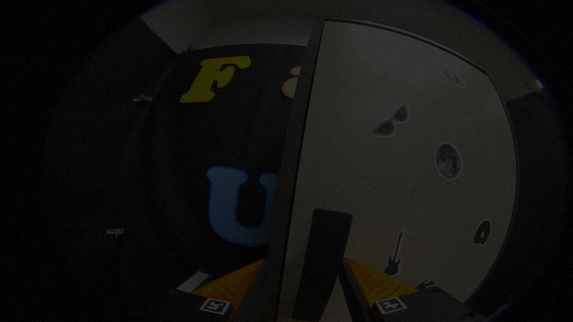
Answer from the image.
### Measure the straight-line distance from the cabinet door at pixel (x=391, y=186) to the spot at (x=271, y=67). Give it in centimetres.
~83.0 cm

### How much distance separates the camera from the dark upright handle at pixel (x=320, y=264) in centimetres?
~11.7 cm

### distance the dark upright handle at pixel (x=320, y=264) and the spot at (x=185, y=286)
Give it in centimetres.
~43.6 cm

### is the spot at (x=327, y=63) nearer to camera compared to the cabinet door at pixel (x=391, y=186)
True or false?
False

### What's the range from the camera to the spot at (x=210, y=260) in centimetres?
~57.5 cm

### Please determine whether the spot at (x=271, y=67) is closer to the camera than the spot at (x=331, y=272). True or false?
False

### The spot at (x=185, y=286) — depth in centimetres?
~28.7 cm

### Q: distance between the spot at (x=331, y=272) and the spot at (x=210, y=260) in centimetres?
~68.7 cm

